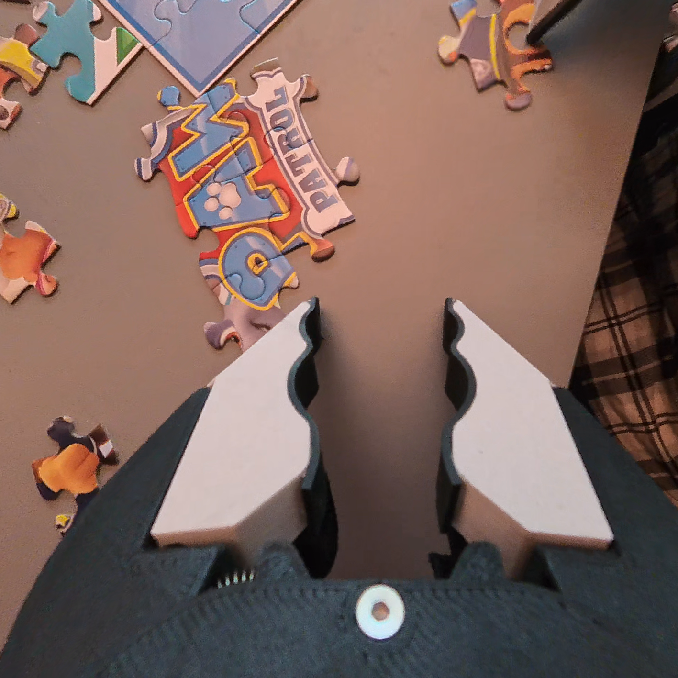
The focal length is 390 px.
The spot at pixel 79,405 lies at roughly 173 millimetres from the camera.
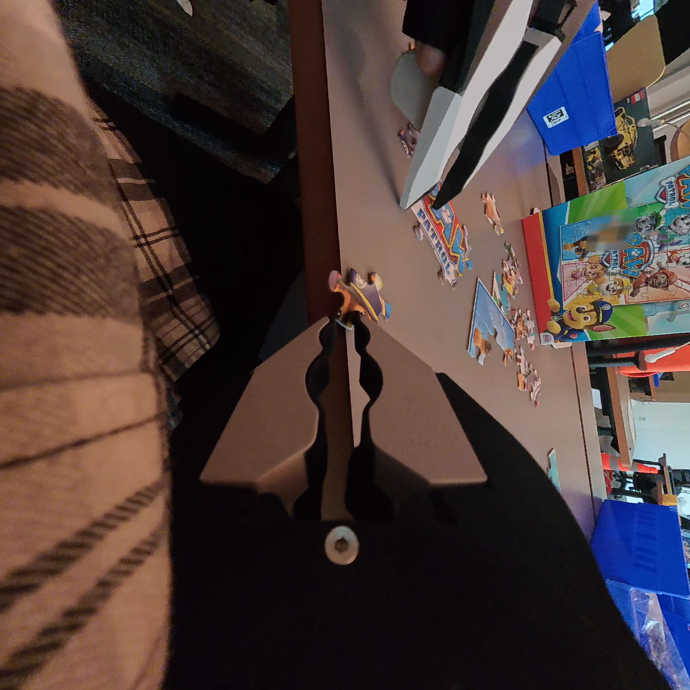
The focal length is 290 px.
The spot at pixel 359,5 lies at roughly 192 millimetres from the camera.
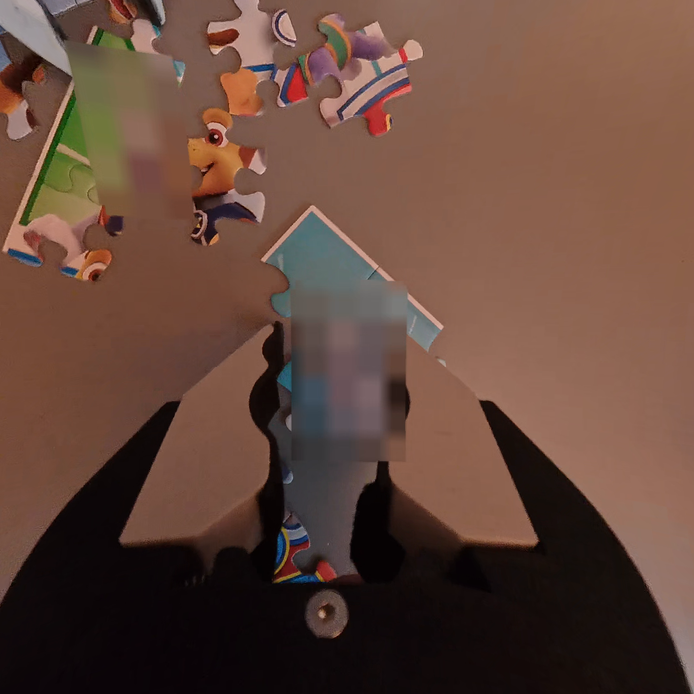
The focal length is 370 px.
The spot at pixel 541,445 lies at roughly 165 millimetres from the camera.
